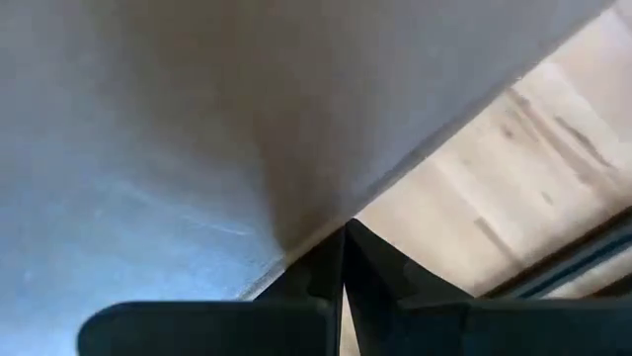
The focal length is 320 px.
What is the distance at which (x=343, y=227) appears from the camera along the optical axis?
95 millimetres

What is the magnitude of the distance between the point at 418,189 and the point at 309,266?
28.0 centimetres

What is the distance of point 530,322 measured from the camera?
0.035m

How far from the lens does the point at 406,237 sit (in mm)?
340

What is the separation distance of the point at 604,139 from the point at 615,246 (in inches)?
3.80

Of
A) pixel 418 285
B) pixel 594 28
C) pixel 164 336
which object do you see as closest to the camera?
pixel 164 336

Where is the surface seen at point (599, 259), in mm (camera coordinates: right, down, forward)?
(262, 74, 291)

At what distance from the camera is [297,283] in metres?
0.062

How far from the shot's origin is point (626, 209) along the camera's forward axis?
28.8cm

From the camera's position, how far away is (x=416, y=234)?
337mm

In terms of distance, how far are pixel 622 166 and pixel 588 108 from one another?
0.061m

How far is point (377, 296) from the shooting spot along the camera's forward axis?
0.068m

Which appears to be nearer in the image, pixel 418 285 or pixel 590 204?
pixel 418 285

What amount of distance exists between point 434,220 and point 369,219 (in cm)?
6.6

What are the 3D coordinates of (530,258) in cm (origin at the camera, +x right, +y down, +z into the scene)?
(21.6, 7.9, 31.6)

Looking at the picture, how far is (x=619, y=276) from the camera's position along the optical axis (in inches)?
11.54

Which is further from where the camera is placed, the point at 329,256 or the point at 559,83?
the point at 559,83

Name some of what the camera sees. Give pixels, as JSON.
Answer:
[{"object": "cardboard panel", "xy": [198, 118]}]
